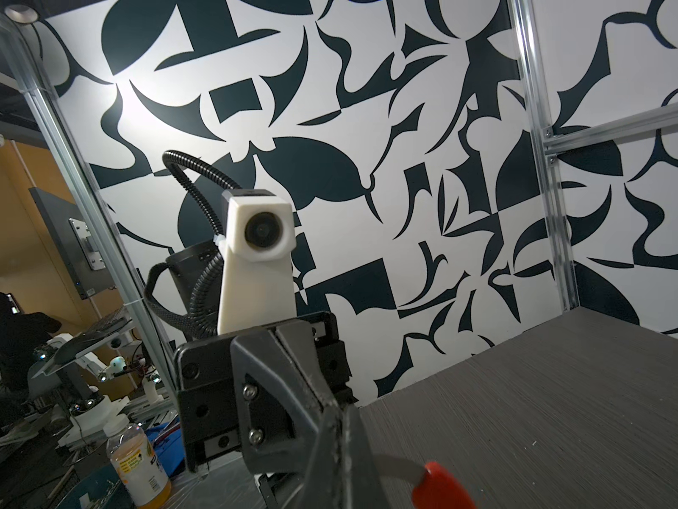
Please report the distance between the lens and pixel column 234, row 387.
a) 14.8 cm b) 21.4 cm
a

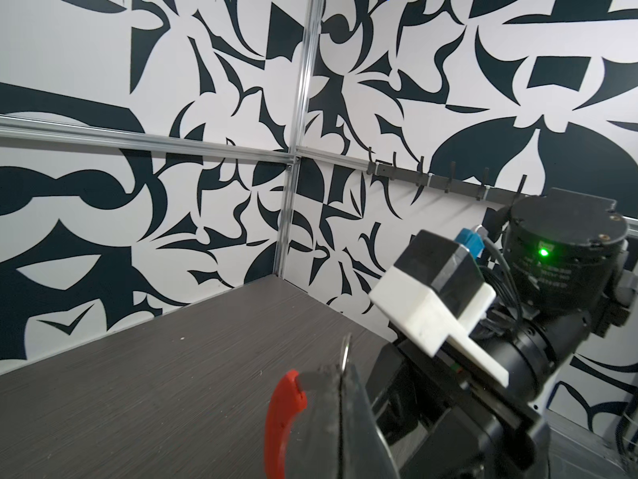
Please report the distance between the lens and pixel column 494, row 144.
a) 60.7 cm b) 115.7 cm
a

